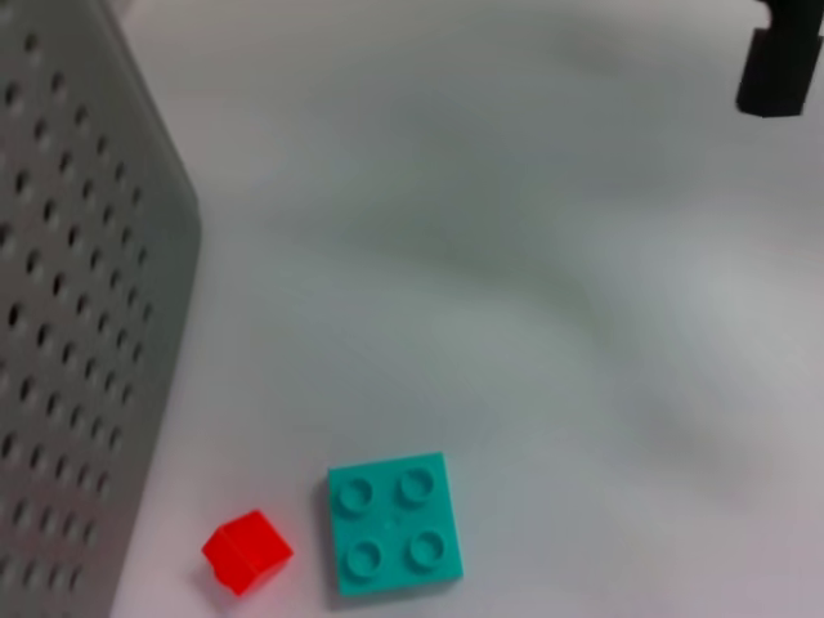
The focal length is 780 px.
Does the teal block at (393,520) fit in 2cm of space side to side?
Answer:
No
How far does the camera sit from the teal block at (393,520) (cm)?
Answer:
Around 19.9cm
